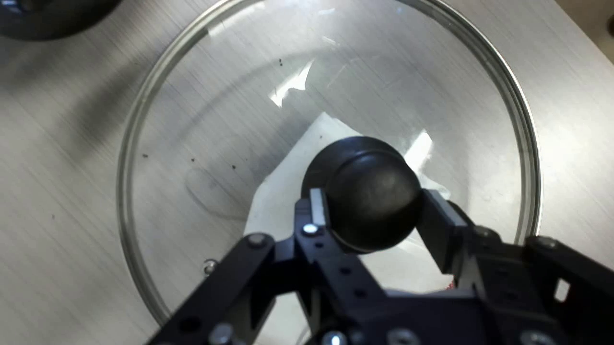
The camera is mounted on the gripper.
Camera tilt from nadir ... 3 deg
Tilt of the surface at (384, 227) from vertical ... 77 deg
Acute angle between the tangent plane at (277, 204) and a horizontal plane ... 19 deg
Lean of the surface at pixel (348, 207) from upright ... 80 deg
